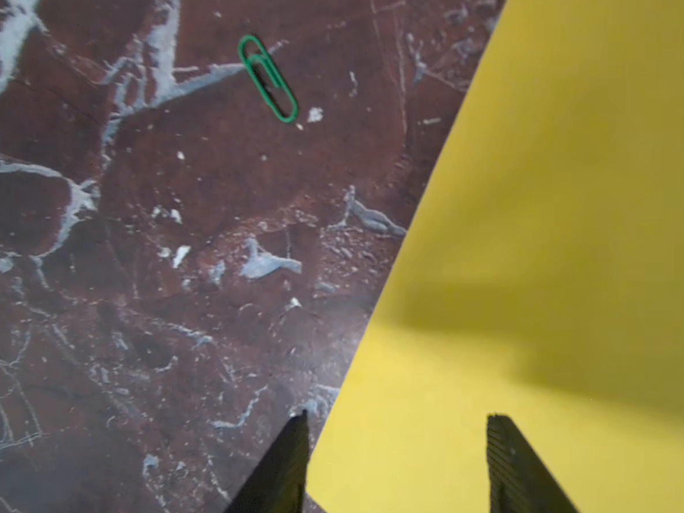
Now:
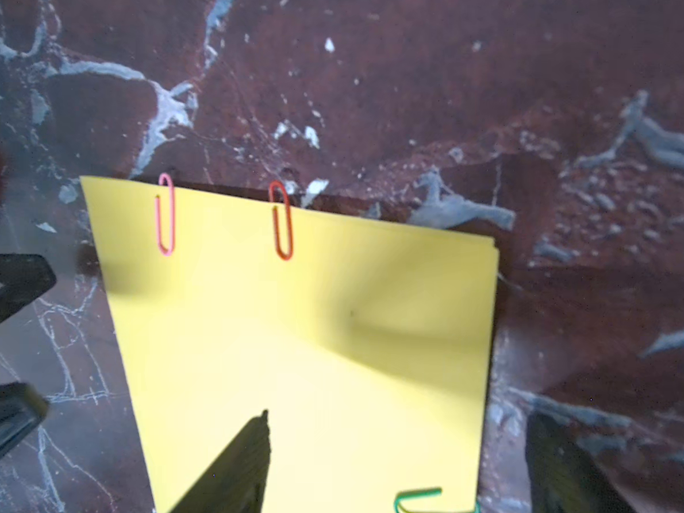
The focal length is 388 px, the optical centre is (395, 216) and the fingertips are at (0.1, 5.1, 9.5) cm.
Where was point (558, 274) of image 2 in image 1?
[330, 301]
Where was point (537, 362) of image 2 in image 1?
[330, 363]
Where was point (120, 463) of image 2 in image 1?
[54, 499]
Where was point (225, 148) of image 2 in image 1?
[120, 225]
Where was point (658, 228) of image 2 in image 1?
[375, 267]
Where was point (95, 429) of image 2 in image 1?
[31, 470]
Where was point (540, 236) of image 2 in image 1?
[316, 276]
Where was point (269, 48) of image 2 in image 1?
[143, 156]
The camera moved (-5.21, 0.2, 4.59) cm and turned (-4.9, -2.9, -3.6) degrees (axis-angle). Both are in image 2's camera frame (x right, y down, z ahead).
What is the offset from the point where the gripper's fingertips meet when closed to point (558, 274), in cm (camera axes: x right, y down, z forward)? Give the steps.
Match in image 1: (330, 301)
Lens distortion: small
Without the rotation = (330, 301) rotated by (4.9, 2.9, 3.6) degrees = (347, 263)
Shift in x = 347 - 558 = -211 px
Pixels from centre = 347 - 395 = -48 px
Depth = (focal length × move right - pixels from centre × move ahead) / shift = (388 × (-5.21) - (-48) × 4.59) / (-211) = (-2021.48 - (-220.32)) / (-211) = -1801.16 / (-211) = 8.5 cm
Right of the camera = (x - centre x) × depth / focal length = (558 - 395) × 8.5 / 388 = 3.6 cm
Down from the camera = (y - centre y) × depth / focal length = (274 - 216) × 8.5 / 388 = 1.3 cm
Offset = (right, down, depth) - fingertips = (3.6, 1.3, 8.5) - (0.1, 5.1, 9.5) = (3.5, -3.8, -1.0) cm
Would the fingertips close on that exact spot? no
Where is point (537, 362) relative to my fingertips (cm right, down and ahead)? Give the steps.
Match in image 1: (330, 363)
Lens distortion: small
Without the rotation = (330, 363) rotated by (4.9, 2.9, 3.6) degrees = (344, 322)
Shift in x = 344 - 537 = -193 px
Pixels from centre = 344 - 395 = -51 px
Depth = (focal length × move right - pixels from centre × move ahead) / shift = (388 × (-5.21) - (-51) × 4.59) / (-193) = (-2021.48 - (-234.09)) / (-193) = -1787.39 / (-193) = 9.3 cm
Right of the camera ≈ 3.4 cm
Down from the camera ≈ 3.3 cm
Offset = (right, down, depth) - fingertips = (3.4, 3.3, 9.3) - (0.1, 5.1, 9.5) = (3.3, -1.8, -0.2) cm
Would the fingertips close on that exact spot? maybe
